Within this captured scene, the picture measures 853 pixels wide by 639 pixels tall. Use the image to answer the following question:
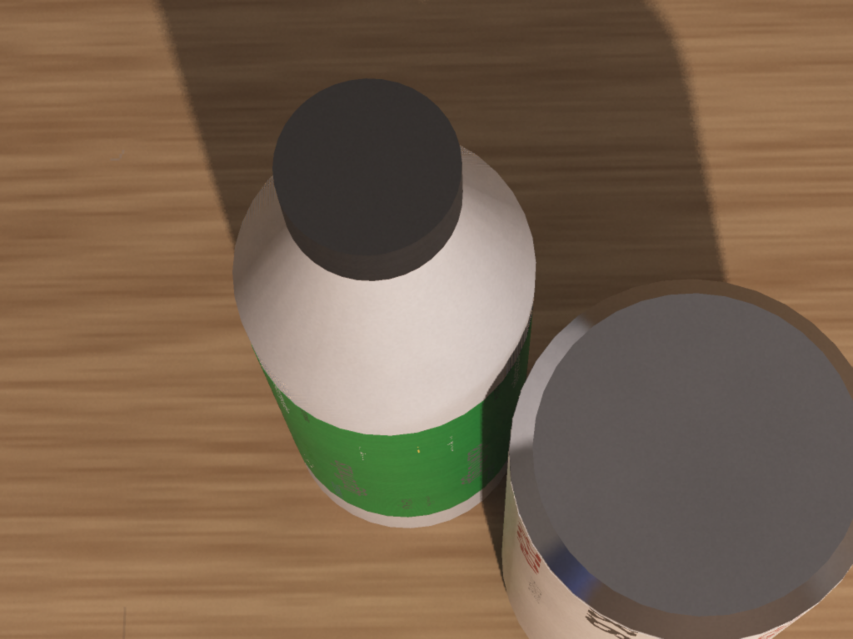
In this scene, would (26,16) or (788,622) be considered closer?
(788,622)

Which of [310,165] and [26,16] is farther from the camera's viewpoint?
[26,16]

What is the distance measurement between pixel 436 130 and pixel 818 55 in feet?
0.699

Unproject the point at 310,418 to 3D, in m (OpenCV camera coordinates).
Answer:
(-0.022, 0.019, 0.347)

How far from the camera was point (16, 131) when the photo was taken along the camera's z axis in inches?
18.48

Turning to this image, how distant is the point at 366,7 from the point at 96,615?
17.2 centimetres

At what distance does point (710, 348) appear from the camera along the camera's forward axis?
32.1cm

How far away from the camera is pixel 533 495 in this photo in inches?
12.41

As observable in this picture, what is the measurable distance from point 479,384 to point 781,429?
55mm

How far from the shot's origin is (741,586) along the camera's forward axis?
309 millimetres

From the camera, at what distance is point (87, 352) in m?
0.452

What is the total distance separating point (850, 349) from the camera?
0.446 m

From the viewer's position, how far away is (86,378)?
0.450 m

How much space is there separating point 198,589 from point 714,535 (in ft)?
0.536

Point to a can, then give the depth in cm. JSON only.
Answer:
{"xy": [680, 469], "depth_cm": 31.5}

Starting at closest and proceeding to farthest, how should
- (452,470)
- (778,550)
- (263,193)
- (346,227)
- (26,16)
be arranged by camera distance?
1. (346,227)
2. (778,550)
3. (263,193)
4. (452,470)
5. (26,16)

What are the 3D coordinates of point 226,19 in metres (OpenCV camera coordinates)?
(-0.053, -0.080, 0.477)

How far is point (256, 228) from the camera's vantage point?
32.2cm
